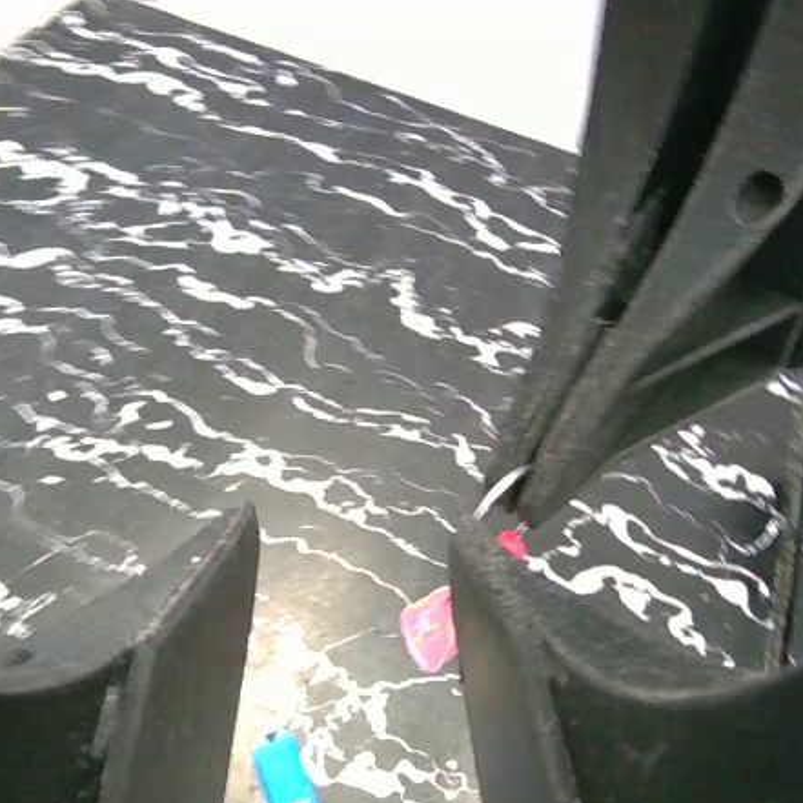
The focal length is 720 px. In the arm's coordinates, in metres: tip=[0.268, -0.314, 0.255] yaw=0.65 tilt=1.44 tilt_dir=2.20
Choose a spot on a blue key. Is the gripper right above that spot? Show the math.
Blue key: at (288, 789)
Where the gripper would land: (301, 740)
Error right in the image ≈ -0.005 m
Error up in the image ≈ -0.023 m
Image right, in the arm's axes = (cos(yaw), sin(yaw)) = (cos(0.65), sin(0.65)) = (0.796, 0.605)
Image up, in the arm's axes = (-sin(yaw), cos(yaw)) = (-0.605, 0.796)
Move = error right × image right + error up × image up = -0.005 × (0.796, 0.605) + (-0.023) × (-0.605, 0.796) = (0.010, -0.021) m
Target = tip + move = (0.268, -0.314) + (0.010, -0.021) = (0.278, -0.335) m
Length of the move = √(0.010² + (-0.021)²) = 0.023 m
Lined up (within 0.02 m)? 0.023 ≥ 0.02, so no
